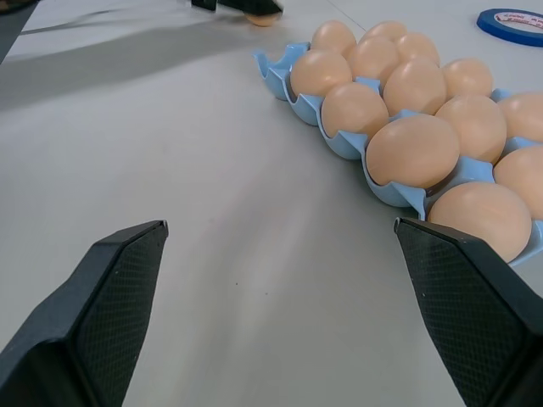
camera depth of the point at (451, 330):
7 cm.
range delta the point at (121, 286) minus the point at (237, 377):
-5 cm.
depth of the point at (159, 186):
19 cm.
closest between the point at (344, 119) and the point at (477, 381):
The point at (477, 381).
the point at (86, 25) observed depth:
37 cm.
